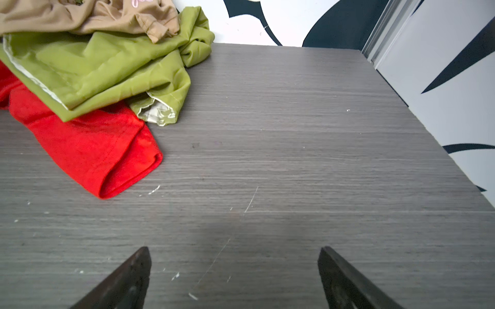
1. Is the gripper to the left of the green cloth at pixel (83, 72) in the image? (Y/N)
N.
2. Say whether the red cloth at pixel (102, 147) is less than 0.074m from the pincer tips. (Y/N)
N.
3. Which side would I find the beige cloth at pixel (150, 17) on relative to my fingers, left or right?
Left.
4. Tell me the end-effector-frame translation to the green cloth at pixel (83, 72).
Left 0.164m, then up 0.078m, then forward 0.146m.
